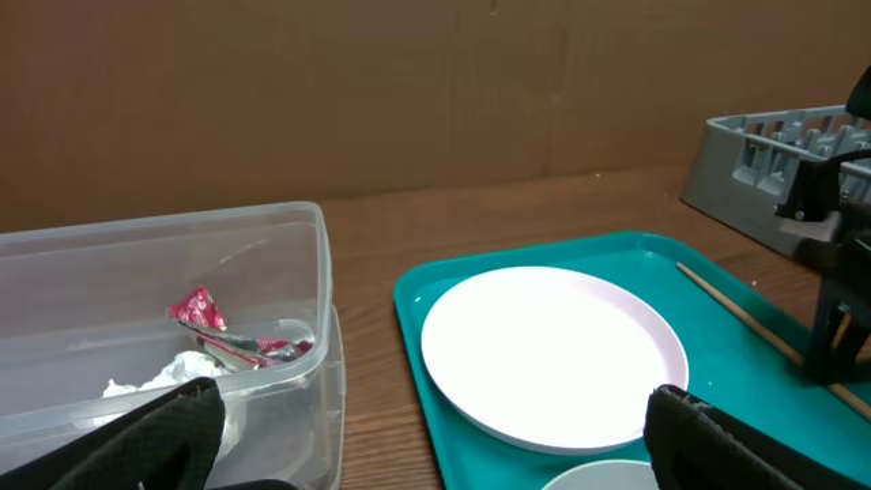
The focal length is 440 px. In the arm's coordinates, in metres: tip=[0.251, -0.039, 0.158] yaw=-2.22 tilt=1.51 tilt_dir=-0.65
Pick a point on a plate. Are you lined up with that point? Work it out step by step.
Plate: pixel (551, 351)
Where the gripper would land, going straight down: below the image
Offset right in the image ≈ 0.088 m
Offset up in the image ≈ 0.187 m
Image right, in the arm's axes = (cos(yaw), sin(yaw)) = (cos(-2.22), sin(-2.22)) = (-0.605, -0.797)
Image up, in the arm's axes = (-sin(yaw), cos(yaw)) = (0.797, -0.605)
Move = offset right × image right + offset up × image up = 0.088 × (-0.605, -0.797) + 0.187 × (0.797, -0.605) = (0.096, -0.183) m
Goal = tip + move = (0.251, -0.039) + (0.096, -0.183) = (0.347, -0.222) m
Distance to move = √(0.096² + (-0.183)²) = 0.207 m
Lined up (within 0.02 m)? 0.207 ≥ 0.02, so no
